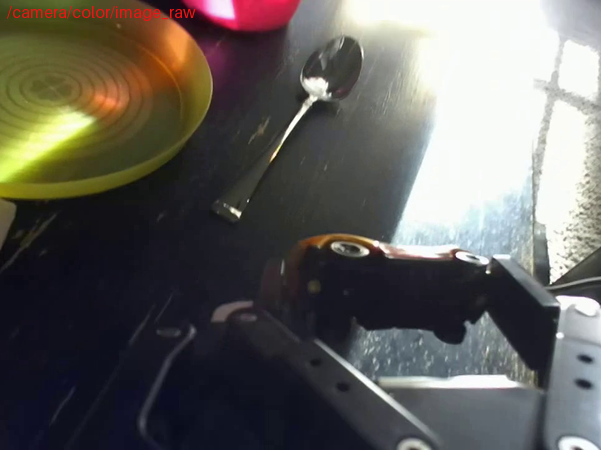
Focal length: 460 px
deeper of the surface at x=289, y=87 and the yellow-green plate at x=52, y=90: surface at x=289, y=87
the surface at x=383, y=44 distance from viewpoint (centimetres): 43.4
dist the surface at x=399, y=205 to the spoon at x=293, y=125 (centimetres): 9.2
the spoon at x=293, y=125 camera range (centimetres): 32.2
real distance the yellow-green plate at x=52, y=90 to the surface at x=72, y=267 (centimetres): 12.3
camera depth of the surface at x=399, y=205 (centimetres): 30.6
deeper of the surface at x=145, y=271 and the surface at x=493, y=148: surface at x=493, y=148
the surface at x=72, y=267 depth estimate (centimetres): 22.4
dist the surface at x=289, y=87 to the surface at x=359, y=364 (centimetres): 22.1
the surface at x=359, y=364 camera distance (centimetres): 22.8
